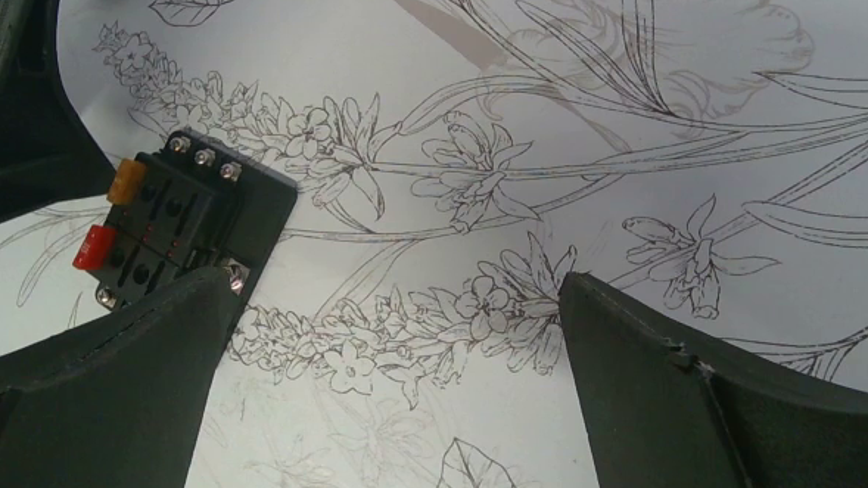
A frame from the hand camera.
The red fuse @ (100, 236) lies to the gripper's left.
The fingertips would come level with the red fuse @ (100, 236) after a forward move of 61mm.
